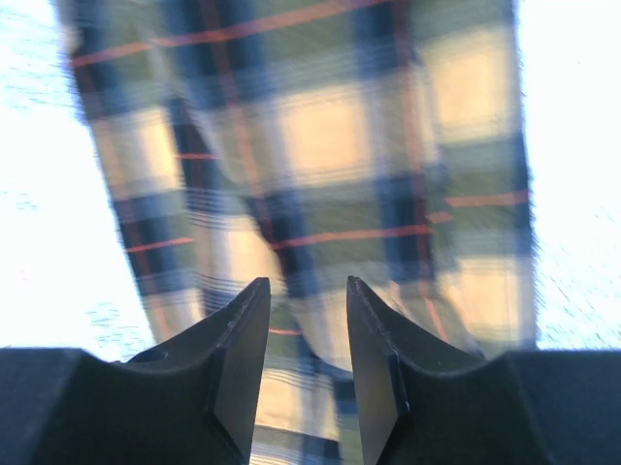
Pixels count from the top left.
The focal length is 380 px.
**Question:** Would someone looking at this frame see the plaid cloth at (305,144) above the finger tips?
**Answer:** yes

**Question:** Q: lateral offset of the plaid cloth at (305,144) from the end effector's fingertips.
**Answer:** left by 0.1 inches

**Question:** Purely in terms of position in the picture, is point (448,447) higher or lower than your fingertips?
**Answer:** lower

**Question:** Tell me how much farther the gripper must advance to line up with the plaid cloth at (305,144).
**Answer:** around 4.7 inches

